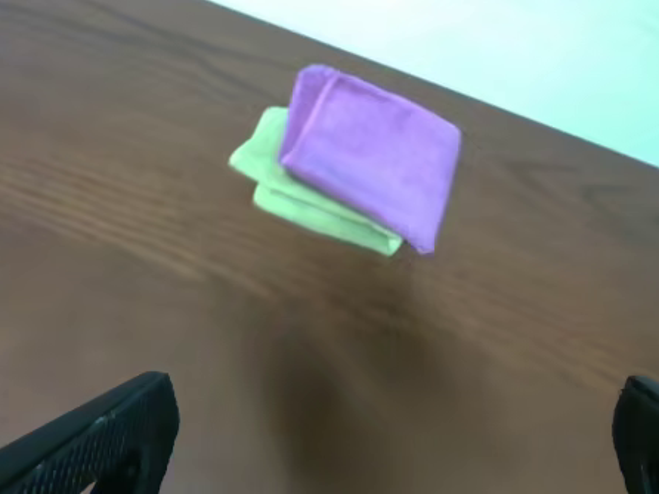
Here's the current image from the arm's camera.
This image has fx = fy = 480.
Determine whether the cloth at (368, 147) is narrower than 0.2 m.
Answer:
Yes.
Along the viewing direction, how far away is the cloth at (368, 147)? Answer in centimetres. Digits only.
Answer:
40.1
